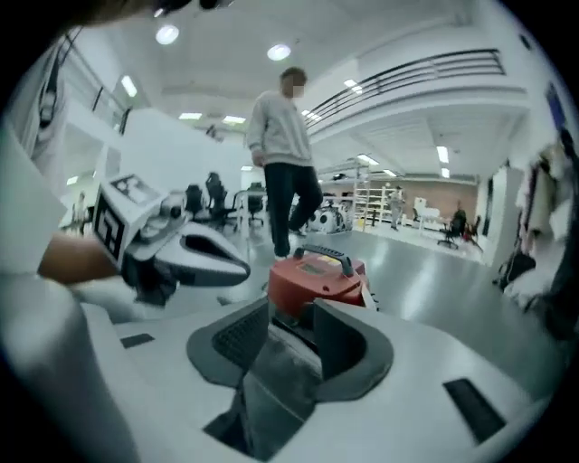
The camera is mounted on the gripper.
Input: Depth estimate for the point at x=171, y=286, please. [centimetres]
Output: ~11.5 centimetres
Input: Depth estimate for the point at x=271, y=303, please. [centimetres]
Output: ~24.9 centimetres
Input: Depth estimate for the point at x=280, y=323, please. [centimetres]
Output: ~19.8 centimetres
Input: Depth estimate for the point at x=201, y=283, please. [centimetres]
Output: ~12.3 centimetres
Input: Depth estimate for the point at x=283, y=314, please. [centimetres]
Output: ~22.5 centimetres
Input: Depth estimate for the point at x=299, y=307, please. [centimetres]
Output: ~20.6 centimetres
